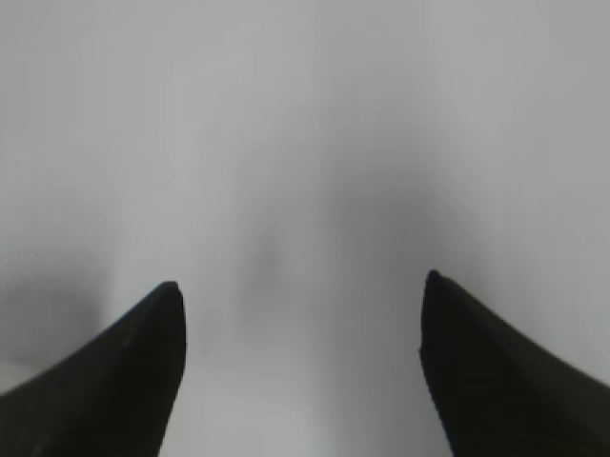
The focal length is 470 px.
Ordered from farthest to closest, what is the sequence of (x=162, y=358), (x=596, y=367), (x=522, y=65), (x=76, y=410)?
(x=522, y=65), (x=596, y=367), (x=162, y=358), (x=76, y=410)

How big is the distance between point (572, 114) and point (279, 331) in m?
0.181

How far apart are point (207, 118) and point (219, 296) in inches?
3.82

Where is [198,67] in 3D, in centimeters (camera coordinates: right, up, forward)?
(-6.1, 8.2, 26.5)

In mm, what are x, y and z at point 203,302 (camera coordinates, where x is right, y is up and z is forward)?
(-49, -43, 221)

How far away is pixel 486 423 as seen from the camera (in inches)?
3.38

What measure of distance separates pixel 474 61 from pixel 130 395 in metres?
0.237

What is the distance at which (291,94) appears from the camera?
0.255m

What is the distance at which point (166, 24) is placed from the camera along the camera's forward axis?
27.7 centimetres

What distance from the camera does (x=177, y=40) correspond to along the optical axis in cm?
27.2

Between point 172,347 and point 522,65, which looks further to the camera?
point 522,65

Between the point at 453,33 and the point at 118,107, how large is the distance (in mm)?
189

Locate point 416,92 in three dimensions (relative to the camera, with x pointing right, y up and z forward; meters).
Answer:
(0.058, 0.063, 0.249)

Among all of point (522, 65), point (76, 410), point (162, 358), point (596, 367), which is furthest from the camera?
point (522, 65)

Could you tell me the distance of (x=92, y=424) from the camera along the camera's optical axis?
2.78 inches

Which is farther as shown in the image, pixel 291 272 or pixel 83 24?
pixel 83 24

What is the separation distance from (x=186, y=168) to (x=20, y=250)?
91mm

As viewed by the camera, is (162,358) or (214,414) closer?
(162,358)

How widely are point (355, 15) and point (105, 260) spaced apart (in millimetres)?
190

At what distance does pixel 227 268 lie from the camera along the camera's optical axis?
22.5cm

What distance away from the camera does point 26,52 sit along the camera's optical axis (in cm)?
27.6

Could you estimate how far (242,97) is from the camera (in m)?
0.256

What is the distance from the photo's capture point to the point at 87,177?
246 millimetres
